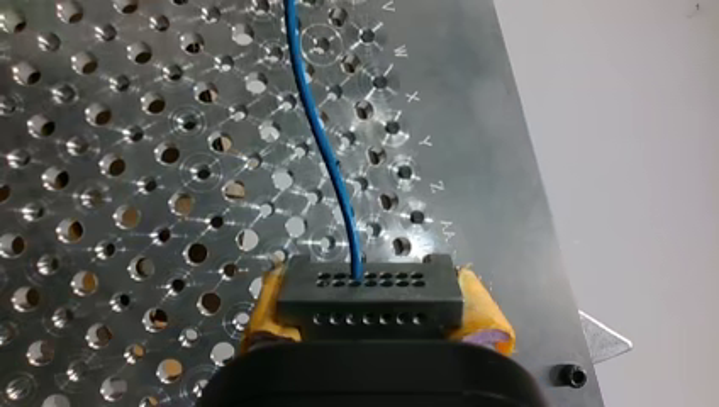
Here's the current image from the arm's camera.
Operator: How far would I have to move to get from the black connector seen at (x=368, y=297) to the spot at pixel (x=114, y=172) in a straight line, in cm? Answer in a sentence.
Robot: The distance from the black connector seen at (x=368, y=297) to the spot at pixel (x=114, y=172) is 13.1 centimeters.
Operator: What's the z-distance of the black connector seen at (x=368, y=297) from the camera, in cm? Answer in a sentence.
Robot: Seen from the camera, the black connector seen at (x=368, y=297) lies at a depth of 10.8 centimeters.
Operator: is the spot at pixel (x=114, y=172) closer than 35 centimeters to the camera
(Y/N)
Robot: Y
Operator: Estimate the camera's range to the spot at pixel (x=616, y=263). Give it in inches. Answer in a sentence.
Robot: The spot at pixel (x=616, y=263) has a depth from the camera of 10.2 inches.
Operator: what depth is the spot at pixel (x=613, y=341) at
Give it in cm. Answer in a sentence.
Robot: The depth of the spot at pixel (x=613, y=341) is 25.1 centimeters.
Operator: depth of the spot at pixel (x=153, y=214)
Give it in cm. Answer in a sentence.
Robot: The distance from the camera to the spot at pixel (x=153, y=214) is 19.4 centimeters.
